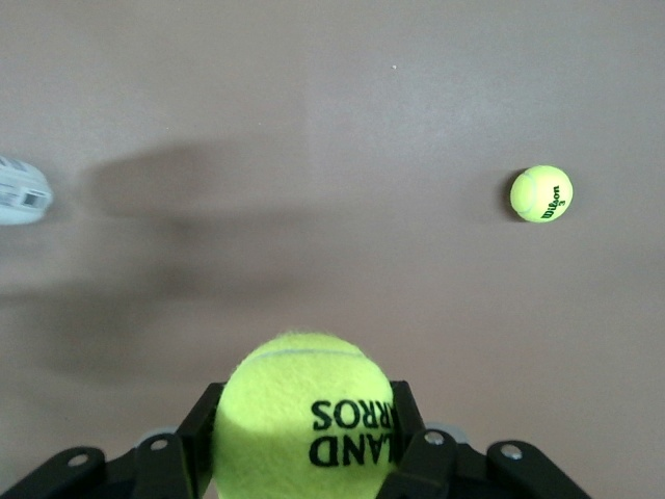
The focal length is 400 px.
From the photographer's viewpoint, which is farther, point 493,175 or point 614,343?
point 614,343

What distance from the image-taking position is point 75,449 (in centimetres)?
10.5

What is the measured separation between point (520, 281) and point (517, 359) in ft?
0.381

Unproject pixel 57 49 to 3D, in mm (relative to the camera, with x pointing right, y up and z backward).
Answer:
(-345, 251, -496)

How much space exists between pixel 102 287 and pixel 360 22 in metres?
0.496

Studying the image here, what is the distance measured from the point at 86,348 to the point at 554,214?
670 mm

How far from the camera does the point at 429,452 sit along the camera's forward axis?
0.106 m

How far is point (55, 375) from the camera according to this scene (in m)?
0.608

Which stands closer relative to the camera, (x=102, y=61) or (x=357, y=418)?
(x=357, y=418)

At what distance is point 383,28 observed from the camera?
478 mm

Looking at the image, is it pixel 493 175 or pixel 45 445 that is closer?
pixel 493 175

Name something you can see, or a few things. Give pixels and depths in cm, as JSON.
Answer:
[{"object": "yellow tennis ball", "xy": [301, 411], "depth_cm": 11.3}]

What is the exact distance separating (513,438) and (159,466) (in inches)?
24.75

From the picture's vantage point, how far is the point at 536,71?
0.481 m

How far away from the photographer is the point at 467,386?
581 mm

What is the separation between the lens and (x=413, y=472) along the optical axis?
94 millimetres

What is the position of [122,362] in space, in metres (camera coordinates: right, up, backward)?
(-0.319, -0.166, -0.597)

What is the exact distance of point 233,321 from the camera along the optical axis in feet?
1.879
